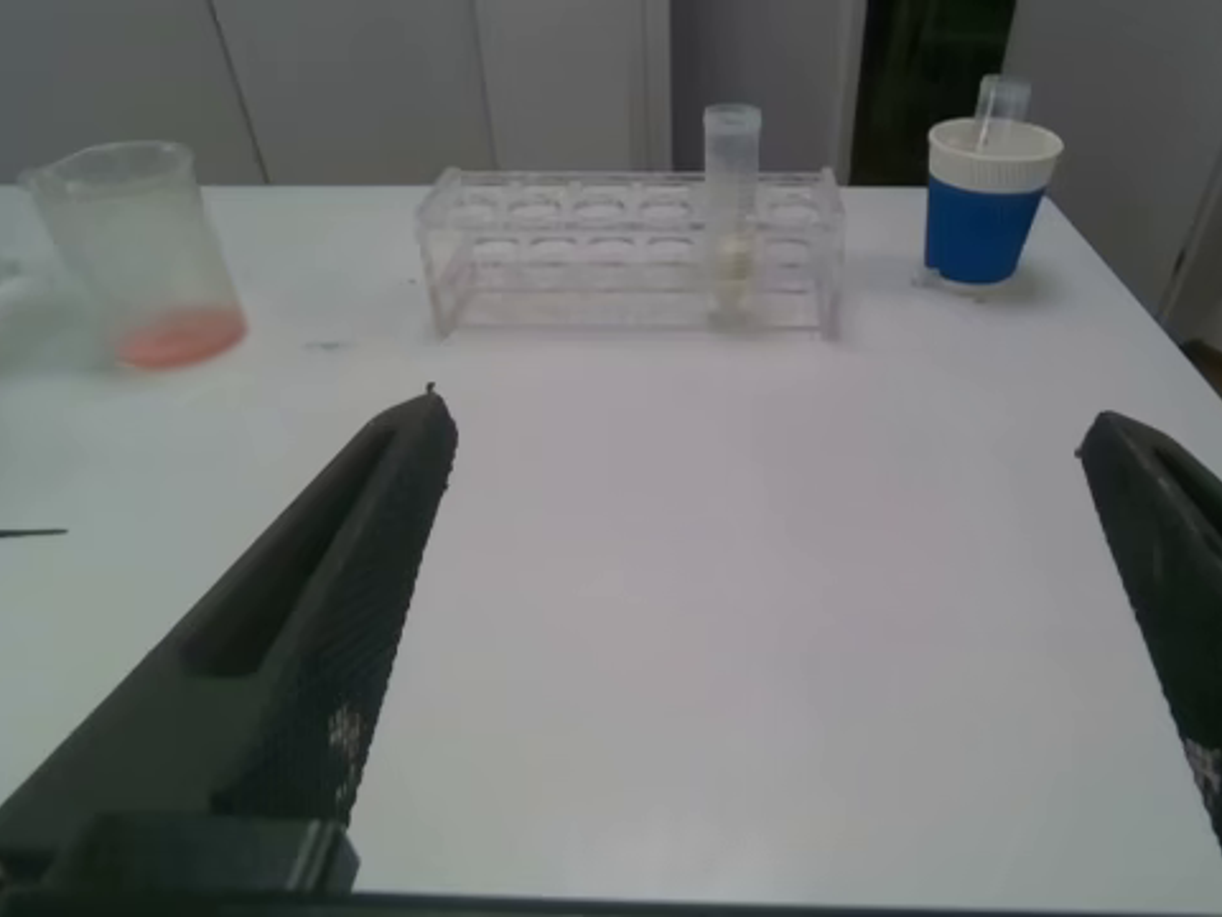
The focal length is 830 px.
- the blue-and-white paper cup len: 90 mm.
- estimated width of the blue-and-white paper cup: 62 mm.
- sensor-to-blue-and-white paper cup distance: 483 mm.
